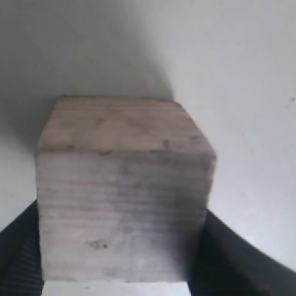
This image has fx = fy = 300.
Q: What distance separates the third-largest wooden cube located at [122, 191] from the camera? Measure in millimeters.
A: 86 mm
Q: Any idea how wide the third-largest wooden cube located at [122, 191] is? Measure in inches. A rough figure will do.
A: 2 in
